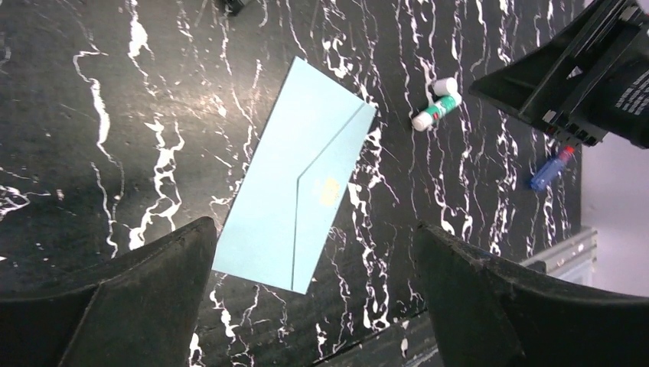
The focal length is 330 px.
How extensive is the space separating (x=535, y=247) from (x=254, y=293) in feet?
1.667

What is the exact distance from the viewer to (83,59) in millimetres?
244

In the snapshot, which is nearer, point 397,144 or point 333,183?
point 333,183

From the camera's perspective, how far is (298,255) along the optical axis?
13.63 inches

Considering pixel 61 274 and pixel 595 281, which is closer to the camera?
pixel 61 274

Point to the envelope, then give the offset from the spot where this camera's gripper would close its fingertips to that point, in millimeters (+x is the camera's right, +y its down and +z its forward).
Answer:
(272, 183), offset (-43, -20, 176)

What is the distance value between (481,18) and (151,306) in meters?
0.524

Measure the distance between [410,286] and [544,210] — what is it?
32.6cm

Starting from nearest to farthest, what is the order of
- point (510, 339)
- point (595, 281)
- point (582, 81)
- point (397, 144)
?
point (510, 339) → point (582, 81) → point (397, 144) → point (595, 281)

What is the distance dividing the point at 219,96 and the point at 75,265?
0.178 meters

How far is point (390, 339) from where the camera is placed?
425 millimetres

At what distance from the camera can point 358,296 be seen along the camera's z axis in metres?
0.392

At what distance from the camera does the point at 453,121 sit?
444 millimetres

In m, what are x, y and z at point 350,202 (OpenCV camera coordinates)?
(0.037, 0.018, 0.375)

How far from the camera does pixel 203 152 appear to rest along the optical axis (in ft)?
0.959

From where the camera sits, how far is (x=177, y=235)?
0.122 metres

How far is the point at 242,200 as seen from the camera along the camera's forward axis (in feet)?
1.026

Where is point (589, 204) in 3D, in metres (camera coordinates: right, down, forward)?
(0.550, 0.036, 0.662)
